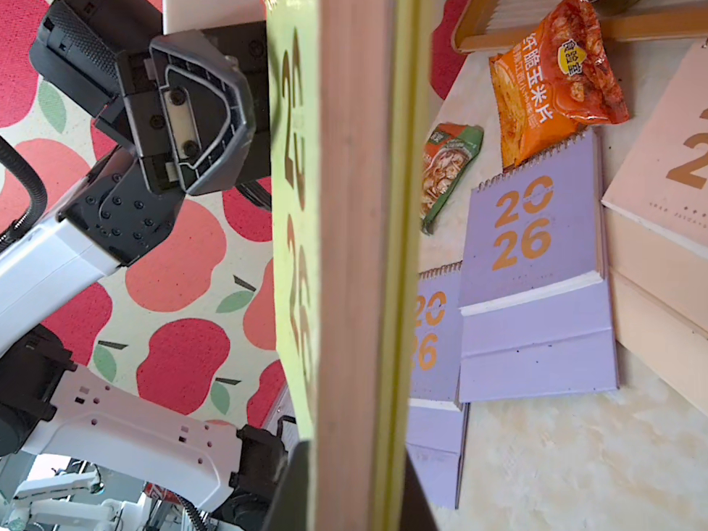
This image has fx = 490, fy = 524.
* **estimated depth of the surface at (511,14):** 24.8in
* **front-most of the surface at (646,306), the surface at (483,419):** The surface at (646,306)
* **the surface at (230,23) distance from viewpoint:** 7.8in
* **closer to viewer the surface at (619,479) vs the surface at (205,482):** The surface at (619,479)
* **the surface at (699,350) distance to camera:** 12.2in
